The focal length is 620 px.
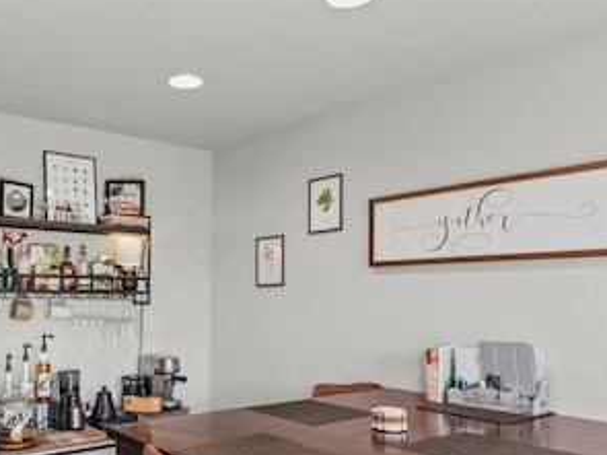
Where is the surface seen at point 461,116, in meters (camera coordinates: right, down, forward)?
(0.64, -0.46, 2.84)

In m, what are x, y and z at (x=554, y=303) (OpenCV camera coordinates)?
(0.90, 0.29, 2.49)

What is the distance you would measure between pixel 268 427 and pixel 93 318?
6.07 feet

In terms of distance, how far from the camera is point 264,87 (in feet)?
9.61

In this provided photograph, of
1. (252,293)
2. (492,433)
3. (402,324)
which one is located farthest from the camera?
(252,293)

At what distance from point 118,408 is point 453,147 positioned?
7.50ft

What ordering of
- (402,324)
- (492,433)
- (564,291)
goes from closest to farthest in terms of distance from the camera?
(492,433), (564,291), (402,324)

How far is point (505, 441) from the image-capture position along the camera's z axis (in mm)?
1891

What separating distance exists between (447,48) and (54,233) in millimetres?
2164

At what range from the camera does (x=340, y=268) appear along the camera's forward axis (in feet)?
10.6

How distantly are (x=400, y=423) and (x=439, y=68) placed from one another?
1.56 m

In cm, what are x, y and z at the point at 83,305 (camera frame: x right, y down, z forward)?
(-127, 45, 338)

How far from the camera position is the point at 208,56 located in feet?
8.34

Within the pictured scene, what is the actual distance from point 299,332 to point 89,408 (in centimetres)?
129

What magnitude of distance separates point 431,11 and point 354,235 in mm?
1214

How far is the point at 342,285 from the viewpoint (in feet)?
10.6

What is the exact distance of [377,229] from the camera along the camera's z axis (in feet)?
10.1

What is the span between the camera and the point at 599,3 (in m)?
2.30

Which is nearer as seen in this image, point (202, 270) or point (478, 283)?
point (478, 283)

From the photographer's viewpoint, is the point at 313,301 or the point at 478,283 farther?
the point at 313,301

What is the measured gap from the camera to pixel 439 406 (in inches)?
95.3

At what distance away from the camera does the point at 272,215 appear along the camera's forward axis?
3.65m
